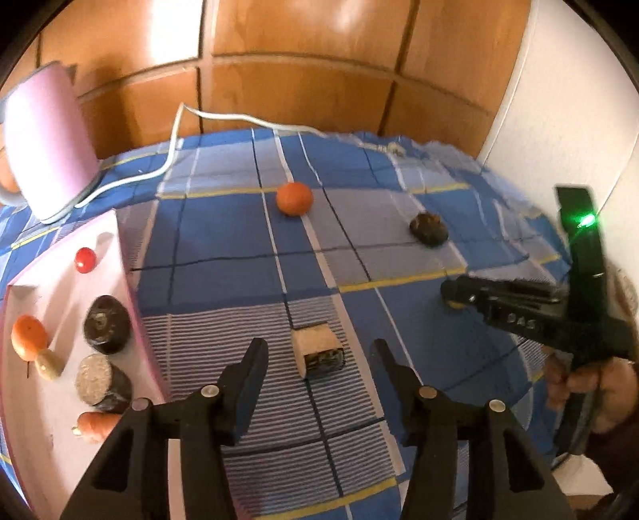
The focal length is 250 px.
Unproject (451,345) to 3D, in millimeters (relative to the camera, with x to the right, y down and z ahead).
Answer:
(116, 58, 184)

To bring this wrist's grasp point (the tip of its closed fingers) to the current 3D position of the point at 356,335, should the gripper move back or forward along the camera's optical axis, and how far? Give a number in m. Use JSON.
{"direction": "forward", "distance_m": 0.050}

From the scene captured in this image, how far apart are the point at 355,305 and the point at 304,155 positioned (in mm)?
267

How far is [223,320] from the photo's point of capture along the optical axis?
0.557 ft

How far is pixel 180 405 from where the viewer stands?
63 mm

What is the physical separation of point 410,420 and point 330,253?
18.5cm

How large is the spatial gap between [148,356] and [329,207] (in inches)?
9.33

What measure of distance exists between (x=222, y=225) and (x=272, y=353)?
5.65 inches

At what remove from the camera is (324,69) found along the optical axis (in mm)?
342

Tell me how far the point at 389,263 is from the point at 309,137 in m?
0.268

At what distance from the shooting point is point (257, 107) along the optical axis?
0.374 meters

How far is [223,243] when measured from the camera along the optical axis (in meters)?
0.217

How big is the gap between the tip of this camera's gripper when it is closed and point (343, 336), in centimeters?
5.3

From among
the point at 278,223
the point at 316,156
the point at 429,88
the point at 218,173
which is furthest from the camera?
the point at 429,88

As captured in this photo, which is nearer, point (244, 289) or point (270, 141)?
point (244, 289)

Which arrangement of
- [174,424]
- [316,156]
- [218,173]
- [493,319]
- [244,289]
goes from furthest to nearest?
1. [316,156]
2. [218,173]
3. [244,289]
4. [493,319]
5. [174,424]

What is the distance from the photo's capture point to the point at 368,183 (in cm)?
33.0

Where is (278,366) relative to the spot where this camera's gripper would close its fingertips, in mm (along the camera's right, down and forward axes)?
(-26, 24, 25)

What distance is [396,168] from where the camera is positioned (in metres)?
0.345

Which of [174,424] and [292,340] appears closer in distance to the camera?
[174,424]

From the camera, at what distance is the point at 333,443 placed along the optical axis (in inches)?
4.97

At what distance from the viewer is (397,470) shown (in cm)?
11.7

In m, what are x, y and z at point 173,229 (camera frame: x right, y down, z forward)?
(-0.147, -0.050, 0.217)

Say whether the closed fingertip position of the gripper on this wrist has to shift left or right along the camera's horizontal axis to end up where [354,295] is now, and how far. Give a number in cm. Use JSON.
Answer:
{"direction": "right", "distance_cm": 3.1}

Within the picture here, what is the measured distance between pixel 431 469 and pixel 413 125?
642 mm

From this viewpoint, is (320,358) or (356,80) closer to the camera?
(320,358)

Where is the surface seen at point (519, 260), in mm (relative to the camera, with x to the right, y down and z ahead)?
(321, -30, 291)
